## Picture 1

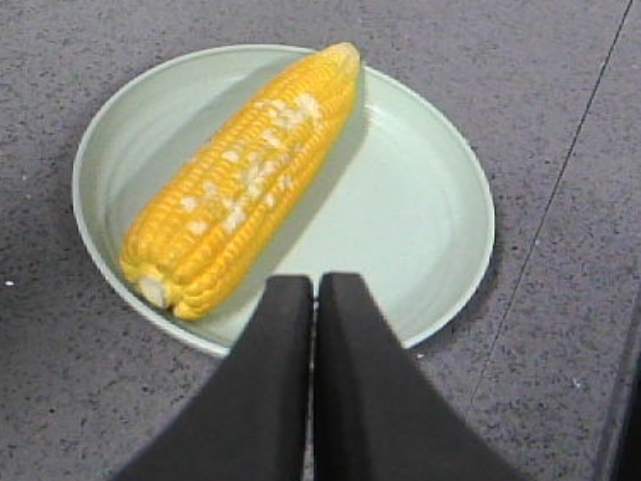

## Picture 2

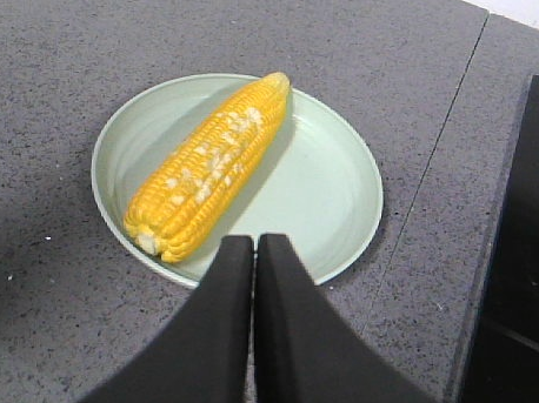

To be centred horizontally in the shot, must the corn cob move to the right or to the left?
right
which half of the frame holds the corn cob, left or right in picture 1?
left
